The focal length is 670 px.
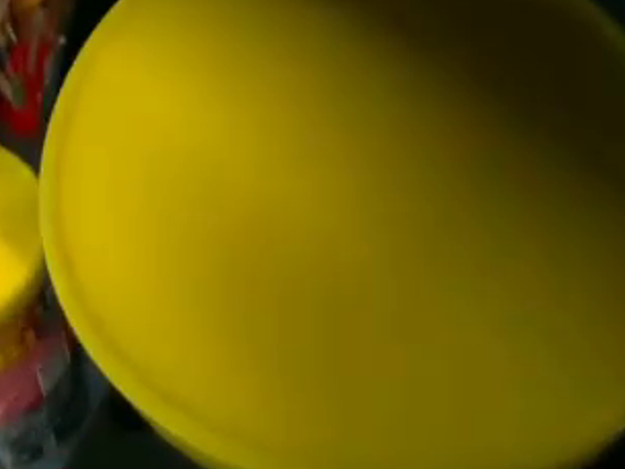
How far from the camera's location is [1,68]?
45.2 cm

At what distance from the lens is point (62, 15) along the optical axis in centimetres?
45.4

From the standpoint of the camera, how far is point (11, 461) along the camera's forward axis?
230 millimetres

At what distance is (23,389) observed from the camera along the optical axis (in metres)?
0.198

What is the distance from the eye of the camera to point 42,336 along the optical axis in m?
0.188

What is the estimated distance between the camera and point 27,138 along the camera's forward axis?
47.3 cm

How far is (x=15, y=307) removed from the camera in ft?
0.546
